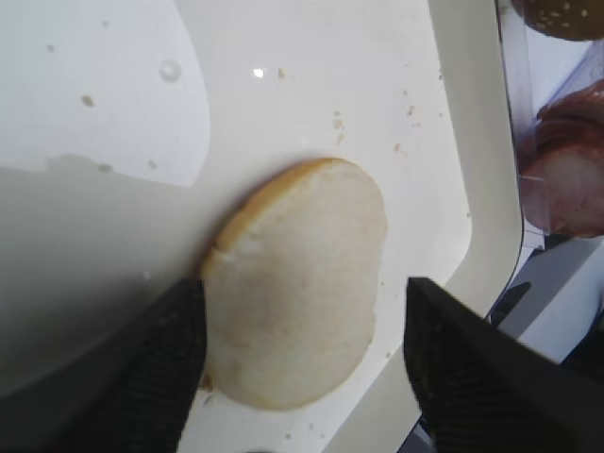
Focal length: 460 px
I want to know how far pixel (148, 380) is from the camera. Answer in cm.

Approximately 8.2 cm

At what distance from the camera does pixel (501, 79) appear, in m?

Approximately 0.198 m

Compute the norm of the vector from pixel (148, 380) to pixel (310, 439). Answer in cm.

Approximately 13.8 cm

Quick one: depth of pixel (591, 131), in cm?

Approximately 22.8 cm

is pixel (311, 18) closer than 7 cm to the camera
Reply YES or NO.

NO

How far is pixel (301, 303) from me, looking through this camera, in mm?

Approximately 158 mm

